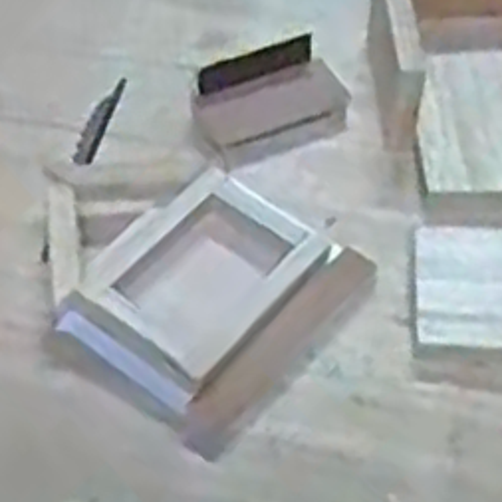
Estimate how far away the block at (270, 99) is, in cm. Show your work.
Edges: (196, 132), (343, 83)
True span ≈ 9.4 cm
Span in pixels = √((343 − 196)² + (132 − 83)²) = 155 px
Focal length ≈ 1130 px
Distance from the camera = focal length × true span / span in pixels = 1130 × 9.4 / 155 = 68.5 cm
